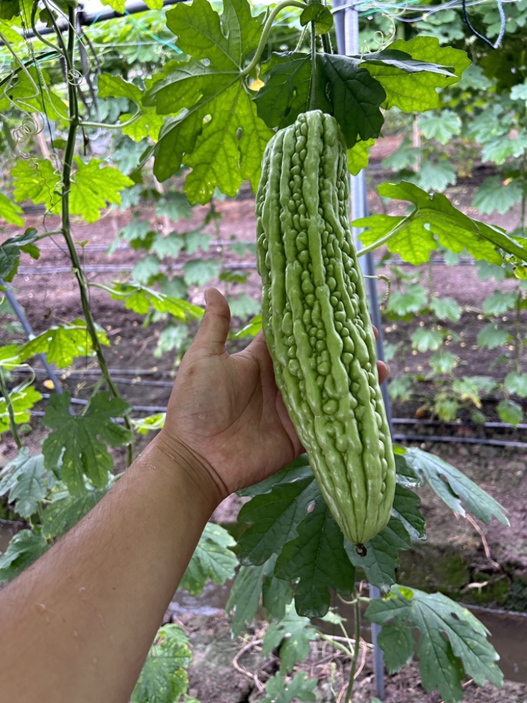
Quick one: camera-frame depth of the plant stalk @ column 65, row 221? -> About 67.5 centimetres.
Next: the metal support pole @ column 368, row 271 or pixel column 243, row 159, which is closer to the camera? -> Pixel column 243, row 159.
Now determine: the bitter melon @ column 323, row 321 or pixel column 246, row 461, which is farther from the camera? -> Pixel column 246, row 461.
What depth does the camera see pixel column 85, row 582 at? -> About 49.2 centimetres.
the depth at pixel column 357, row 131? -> About 53.5 centimetres.
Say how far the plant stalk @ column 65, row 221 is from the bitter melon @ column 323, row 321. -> About 29.9 centimetres.
